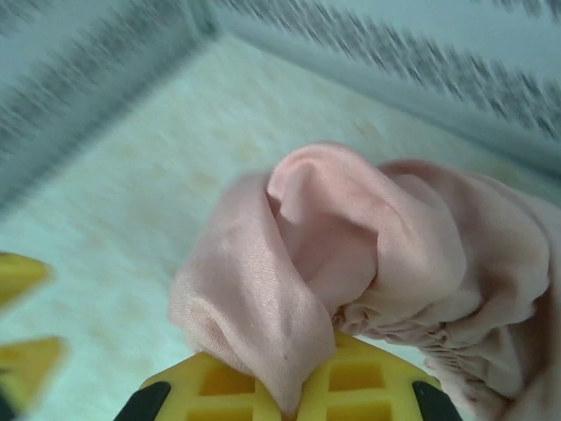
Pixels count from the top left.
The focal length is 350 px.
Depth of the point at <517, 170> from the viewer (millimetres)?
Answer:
457 mm
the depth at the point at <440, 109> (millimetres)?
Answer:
507 mm
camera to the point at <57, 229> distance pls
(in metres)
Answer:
0.511 m
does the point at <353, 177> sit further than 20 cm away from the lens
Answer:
No
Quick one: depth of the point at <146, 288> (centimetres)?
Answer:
44.9 cm
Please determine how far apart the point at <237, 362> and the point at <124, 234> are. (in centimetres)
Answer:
47.5 cm
